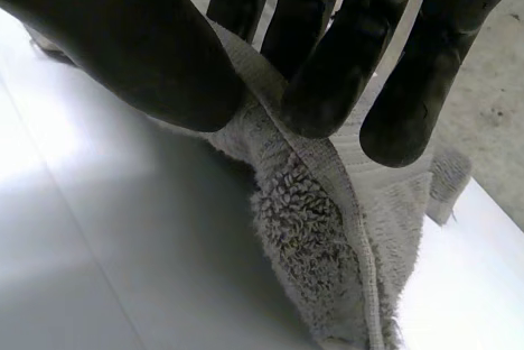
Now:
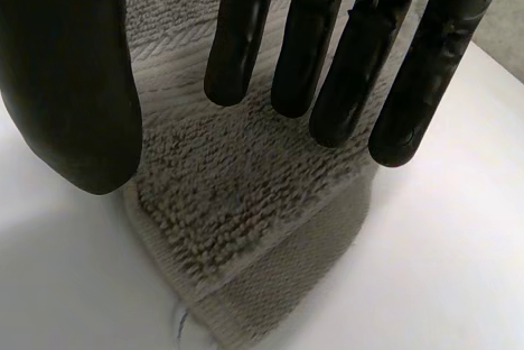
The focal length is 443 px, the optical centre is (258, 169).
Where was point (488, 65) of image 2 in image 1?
[481, 200]
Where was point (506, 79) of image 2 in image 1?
[497, 215]
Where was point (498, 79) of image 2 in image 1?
[490, 215]
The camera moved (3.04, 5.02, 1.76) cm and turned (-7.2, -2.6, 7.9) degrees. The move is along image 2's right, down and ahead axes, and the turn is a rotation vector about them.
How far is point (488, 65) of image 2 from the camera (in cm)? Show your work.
Same point in image 1: (481, 200)
Lens distortion: small
Without the rotation = (481, 200) rotated by (7.2, 2.6, -7.9) degrees = (506, 111)
Disparity in y = 111 − 65 = 46 px
Pixels from centre = 111 − 169 = -58 px
Depth = (focal length × move down − pixels from centre × move ahead) / disparity = (443 × 5.02 − (-58) × 1.76) / 46 = (2223.86 − (-102.08)) / 46 = 2325.94 / 46 = 50.6 cm
